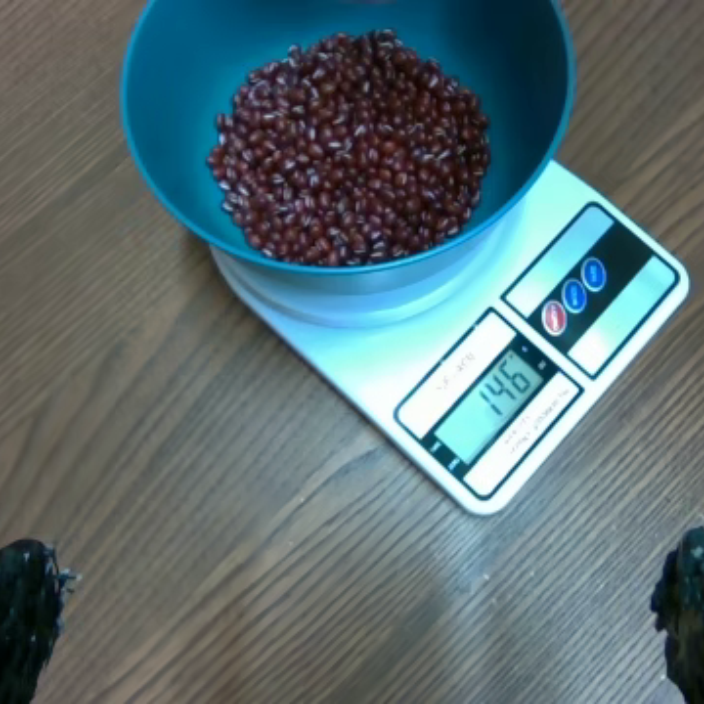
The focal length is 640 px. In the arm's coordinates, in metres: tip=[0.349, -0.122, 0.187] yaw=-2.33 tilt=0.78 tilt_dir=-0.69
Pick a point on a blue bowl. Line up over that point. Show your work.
Blue bowl: pixel (175, 159)
Going straight down, the gripper lands at: (396, 568)
Gap right in the picture: about -0.088 m
Gap up in the picture: about 0.158 m
Picture right, in the arm's axes = (cos(yaw), sin(yaw)) = (cos(-2.33), sin(-2.33)) = (-0.688, -0.725)
Picture up, in the arm's axes = (-sin(yaw), cos(yaw)) = (0.725, -0.688)
Move = gap right * picture right + gap up * picture up = -0.088 * (-0.688, -0.725) + 0.158 * (0.725, -0.688) = (0.175, -0.045) m
Goal = tip + move = (0.349, -0.122) + (0.175, -0.045) = (0.524, -0.167) m
Length of the move = sqrt(0.175^2 + (-0.045)^2) = 0.181 m
Already lined up (within 0.02 m)? 0.181 >= 0.02, so no
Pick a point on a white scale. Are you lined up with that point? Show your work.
White scale: pixel (630, 294)
Going straight down, the gripper lands at: (396, 568)
Gap right in the picture: about 0.108 m
Gap up in the picture: about 0.120 m
Picture right, in the arm's axes = (cos(yaw), sin(yaw)) = (cos(-2.33), sin(-2.33)) = (-0.688, -0.725)
Picture up, in the arm's axes = (-sin(yaw), cos(yaw)) = (0.725, -0.688)
Move = gap right * picture right + gap up * picture up = 0.108 * (-0.688, -0.725) + 0.120 * (0.725, -0.688) = (0.013, -0.161) m
Goal = tip + move = (0.349, -0.122) + (0.013, -0.161) = (0.362, -0.283) m
Length of the move = sqrt(0.013^2 + (-0.161)^2) = 0.162 m
Lined up (within 0.02 m)? 0.162 >= 0.02, so no
